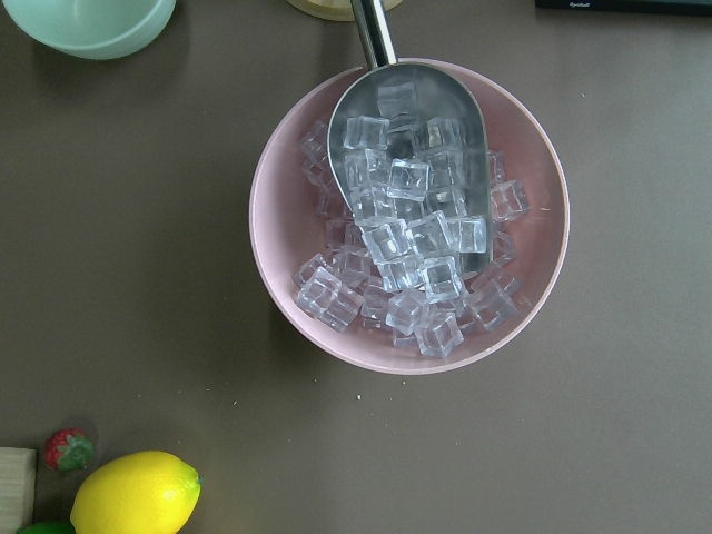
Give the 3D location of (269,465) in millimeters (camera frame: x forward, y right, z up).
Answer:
(406, -69, -158)

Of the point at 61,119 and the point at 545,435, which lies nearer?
the point at 545,435

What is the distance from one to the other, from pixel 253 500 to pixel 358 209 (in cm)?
24.6

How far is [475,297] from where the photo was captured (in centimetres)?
33.8

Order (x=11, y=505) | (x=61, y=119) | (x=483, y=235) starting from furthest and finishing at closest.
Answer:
(x=61, y=119), (x=11, y=505), (x=483, y=235)

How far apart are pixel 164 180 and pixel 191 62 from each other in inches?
4.07

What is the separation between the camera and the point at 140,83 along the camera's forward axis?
43.4cm

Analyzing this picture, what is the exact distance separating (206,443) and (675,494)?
369mm

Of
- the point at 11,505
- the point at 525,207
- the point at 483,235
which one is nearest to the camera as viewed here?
the point at 483,235

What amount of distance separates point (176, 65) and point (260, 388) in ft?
0.917

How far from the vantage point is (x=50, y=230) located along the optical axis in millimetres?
426

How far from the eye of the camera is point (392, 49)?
1.013ft

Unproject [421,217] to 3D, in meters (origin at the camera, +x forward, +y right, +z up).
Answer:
(0.330, 0.041, 0.031)

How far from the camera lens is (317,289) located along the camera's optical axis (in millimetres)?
347

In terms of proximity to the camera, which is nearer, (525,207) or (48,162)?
(525,207)

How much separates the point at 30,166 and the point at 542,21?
1.462ft

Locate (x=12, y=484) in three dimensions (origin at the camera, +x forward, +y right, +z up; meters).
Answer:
(0.396, -0.267, -0.170)

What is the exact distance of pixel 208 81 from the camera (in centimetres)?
43.3

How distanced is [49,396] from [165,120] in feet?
0.801

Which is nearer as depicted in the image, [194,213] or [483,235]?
[483,235]

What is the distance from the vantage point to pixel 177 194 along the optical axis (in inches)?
16.76

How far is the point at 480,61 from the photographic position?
428 millimetres

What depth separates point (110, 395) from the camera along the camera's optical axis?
0.413 metres
